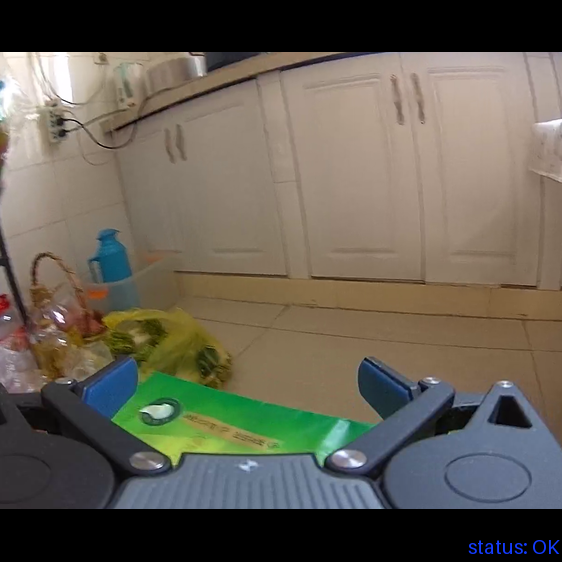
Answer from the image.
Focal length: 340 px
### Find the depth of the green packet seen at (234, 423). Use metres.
0.226 metres, roughly.

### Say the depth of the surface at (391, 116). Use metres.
0.832 metres, roughly.

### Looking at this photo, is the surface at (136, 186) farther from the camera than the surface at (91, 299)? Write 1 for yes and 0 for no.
1

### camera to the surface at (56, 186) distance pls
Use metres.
About 1.132 metres.

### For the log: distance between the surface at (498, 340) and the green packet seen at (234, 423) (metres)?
Estimated: 0.855 metres.

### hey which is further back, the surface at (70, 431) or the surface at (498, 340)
Probably the surface at (498, 340).

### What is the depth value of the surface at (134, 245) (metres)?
I'd say 1.493 metres.

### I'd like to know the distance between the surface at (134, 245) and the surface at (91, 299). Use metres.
My estimate is 0.462 metres.

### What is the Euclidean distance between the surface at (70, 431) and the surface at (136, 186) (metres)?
It comes to 1.500 metres.

